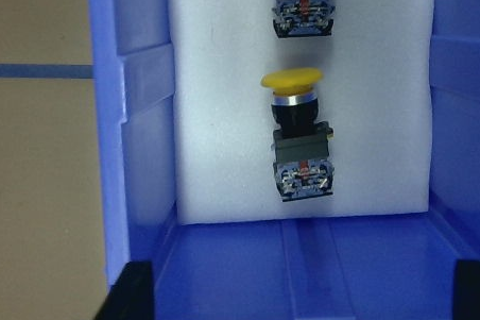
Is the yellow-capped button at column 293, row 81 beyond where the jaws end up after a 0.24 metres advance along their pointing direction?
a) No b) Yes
a
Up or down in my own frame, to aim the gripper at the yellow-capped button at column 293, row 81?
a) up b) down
a
